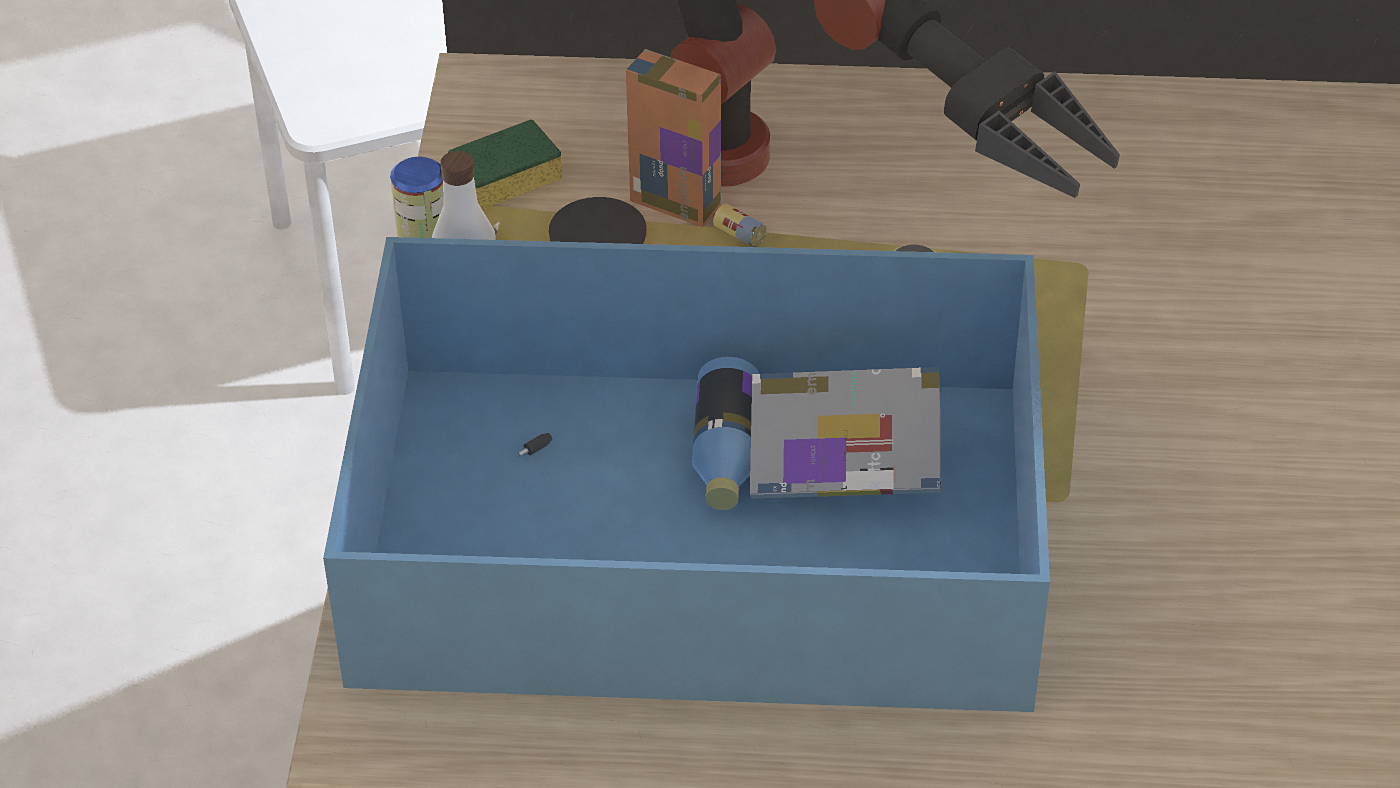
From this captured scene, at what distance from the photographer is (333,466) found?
3888 millimetres

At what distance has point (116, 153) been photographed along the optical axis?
4373 millimetres

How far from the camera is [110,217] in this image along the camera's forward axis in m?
4.26

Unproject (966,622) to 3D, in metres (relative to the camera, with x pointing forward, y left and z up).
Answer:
(2.325, -0.222, -0.191)

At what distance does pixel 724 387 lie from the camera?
2600mm

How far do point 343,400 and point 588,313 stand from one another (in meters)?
1.41

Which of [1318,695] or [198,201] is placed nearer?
[1318,695]

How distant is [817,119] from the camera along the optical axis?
2.98m

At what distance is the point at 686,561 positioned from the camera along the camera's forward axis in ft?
8.29

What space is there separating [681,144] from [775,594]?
2.095ft

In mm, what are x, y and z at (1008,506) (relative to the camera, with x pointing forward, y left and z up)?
(2571, -285, -104)

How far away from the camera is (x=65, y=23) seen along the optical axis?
4.61 m

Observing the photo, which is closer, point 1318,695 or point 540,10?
point 1318,695

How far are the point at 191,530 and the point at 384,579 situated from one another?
1542 mm

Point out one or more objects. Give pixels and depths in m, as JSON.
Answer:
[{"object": "book", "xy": [845, 433], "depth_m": 2.544}, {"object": "battery", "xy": [739, 225], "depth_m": 2.821}]

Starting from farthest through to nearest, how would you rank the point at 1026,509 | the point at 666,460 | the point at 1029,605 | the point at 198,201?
the point at 198,201
the point at 666,460
the point at 1026,509
the point at 1029,605

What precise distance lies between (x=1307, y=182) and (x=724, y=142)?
60.8 cm

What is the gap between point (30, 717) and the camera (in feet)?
11.74
